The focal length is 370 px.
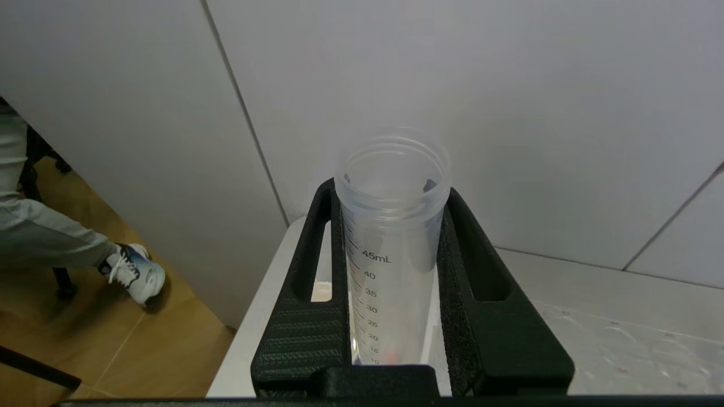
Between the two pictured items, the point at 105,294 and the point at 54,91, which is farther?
the point at 105,294

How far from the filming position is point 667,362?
32.0 centimetres

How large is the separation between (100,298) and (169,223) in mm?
985

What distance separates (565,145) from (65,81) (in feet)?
1.844

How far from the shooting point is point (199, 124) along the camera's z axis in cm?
42.5

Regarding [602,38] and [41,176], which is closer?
[602,38]

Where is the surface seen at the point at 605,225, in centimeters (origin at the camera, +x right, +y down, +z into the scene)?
(24.4, 2.5, 35.7)

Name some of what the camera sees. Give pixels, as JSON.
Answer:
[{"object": "clear graduated test tube", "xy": [391, 254]}]

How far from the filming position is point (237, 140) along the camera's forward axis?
427mm

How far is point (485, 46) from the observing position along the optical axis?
10.14 inches

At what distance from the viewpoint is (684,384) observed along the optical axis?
0.309 metres

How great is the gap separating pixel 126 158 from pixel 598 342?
64.6cm

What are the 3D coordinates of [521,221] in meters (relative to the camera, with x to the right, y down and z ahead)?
(0.174, 0.022, 0.387)

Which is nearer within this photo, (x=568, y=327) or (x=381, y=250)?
(x=381, y=250)

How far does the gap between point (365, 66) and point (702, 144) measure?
25.8cm

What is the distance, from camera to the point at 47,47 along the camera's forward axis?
1.329ft

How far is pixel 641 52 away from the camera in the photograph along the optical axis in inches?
9.11

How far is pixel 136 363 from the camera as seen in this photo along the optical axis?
47.44 inches
